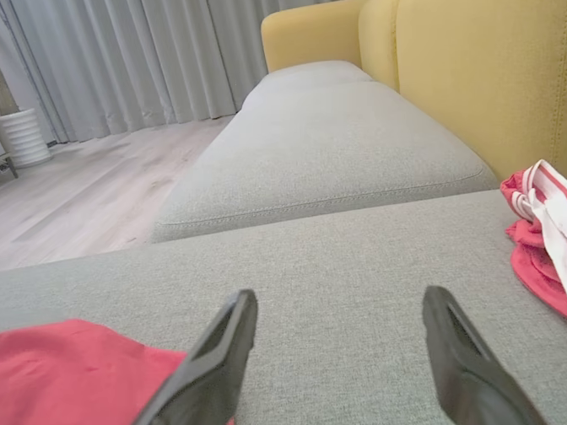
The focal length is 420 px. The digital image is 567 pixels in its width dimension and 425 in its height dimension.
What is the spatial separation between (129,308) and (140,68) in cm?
389.3

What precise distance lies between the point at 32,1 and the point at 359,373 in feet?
14.18

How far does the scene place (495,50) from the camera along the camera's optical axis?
65.7 centimetres

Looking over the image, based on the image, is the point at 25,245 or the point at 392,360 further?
the point at 25,245

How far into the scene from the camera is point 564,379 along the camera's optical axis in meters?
0.19

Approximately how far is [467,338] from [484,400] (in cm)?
1.7

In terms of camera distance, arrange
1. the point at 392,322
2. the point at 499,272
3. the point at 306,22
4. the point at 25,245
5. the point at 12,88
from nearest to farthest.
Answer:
the point at 392,322
the point at 499,272
the point at 25,245
the point at 306,22
the point at 12,88

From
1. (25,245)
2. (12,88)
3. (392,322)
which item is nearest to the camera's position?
(392,322)

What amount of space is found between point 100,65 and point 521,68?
12.808 ft

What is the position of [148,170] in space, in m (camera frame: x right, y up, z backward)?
(-0.759, 0.227, -2.522)

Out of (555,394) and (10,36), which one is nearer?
(555,394)

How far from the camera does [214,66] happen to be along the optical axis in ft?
12.45

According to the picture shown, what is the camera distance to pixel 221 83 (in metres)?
3.85

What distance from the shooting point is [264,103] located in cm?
142.5

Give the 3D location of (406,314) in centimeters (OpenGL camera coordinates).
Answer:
(7.9, -6.6, -25.7)

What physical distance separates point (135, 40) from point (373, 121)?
341.4 cm

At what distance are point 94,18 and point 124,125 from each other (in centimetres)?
84.4

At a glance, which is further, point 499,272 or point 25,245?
point 25,245

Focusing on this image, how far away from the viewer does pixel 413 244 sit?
0.34m

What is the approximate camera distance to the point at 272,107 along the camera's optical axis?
4.233 feet

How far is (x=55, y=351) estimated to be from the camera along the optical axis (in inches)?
8.84

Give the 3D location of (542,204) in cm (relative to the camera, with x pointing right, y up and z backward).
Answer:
(19.0, 0.7, -28.8)

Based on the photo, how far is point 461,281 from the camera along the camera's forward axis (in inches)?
10.99
